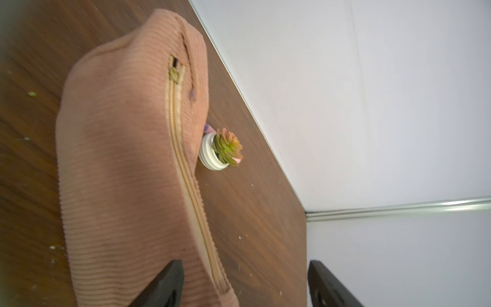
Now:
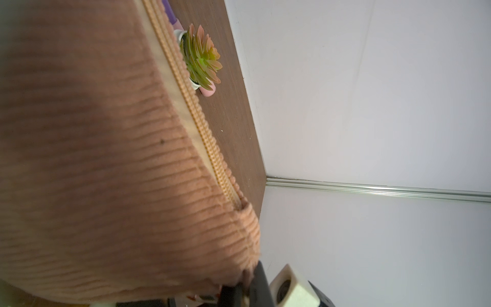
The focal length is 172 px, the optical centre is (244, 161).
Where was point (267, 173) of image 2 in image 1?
[305, 209]
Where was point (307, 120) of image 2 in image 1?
[329, 155]
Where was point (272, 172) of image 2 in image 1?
[311, 208]
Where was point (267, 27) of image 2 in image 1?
[273, 96]
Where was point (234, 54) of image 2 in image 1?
[251, 121]
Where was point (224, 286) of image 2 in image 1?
moved
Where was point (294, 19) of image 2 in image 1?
[292, 85]
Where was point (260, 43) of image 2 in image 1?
[271, 108]
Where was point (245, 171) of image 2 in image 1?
[281, 214]
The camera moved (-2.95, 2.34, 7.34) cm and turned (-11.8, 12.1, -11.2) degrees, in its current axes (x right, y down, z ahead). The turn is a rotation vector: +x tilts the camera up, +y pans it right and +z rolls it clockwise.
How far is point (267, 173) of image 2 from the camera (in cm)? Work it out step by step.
Match in image 1: (305, 209)
Lens distortion: small
Corrected for the turn = (305, 209) rotated by (11.8, -12.1, 11.2) degrees = (259, 178)
Parallax in x = 259 − 267 = -8 px, too small to triangulate
Estimated depth ≈ 84.9 cm
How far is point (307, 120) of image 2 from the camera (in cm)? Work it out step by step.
Match in image 1: (329, 155)
Lens distortion: small
Corrected for the turn = (329, 155) rotated by (11.8, -12.1, 11.2) degrees = (292, 133)
Parallax in x = 292 − 307 = -15 px
Pixels from centre = 292 − 244 = 48 px
Depth = (focal length × move right − pixels from centre × move ahead) / parallax = (172 × (-2.95) − 48 × 7.34) / (-15) = (-507.4 − 352.32) / (-15) = -859.72 / (-15) = 57.3 cm
